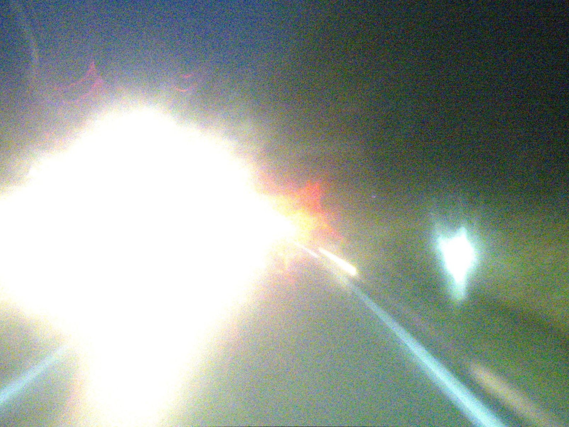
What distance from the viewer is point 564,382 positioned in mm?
9211

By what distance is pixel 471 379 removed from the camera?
30.9ft

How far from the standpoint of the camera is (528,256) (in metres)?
19.1

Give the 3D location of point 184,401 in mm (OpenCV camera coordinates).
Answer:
(-735, 1377, 8975)

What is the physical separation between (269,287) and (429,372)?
13163 mm

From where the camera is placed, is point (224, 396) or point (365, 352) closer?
point (224, 396)

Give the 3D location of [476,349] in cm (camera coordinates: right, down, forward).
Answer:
(180, 127, 1144)

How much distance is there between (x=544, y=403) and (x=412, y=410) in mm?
936

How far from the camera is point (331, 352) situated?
11.7 m

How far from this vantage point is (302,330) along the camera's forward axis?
1377cm

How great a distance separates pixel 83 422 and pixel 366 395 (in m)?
2.23

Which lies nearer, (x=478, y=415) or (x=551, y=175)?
(x=478, y=415)

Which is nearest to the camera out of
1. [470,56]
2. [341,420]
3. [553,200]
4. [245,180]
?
[341,420]

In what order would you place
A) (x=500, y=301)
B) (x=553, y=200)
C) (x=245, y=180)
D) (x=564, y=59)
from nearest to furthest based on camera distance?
(x=500, y=301) < (x=245, y=180) < (x=553, y=200) < (x=564, y=59)

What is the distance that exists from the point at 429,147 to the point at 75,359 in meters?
34.7

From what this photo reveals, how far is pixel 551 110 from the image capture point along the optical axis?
26.8 m

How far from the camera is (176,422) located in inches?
321

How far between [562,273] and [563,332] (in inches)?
135

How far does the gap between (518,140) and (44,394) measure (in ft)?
75.5

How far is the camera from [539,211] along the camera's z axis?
24075 millimetres

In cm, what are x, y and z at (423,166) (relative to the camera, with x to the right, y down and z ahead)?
(512, -171, 4481)

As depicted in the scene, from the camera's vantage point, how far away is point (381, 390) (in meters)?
9.71

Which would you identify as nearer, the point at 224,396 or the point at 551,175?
the point at 224,396
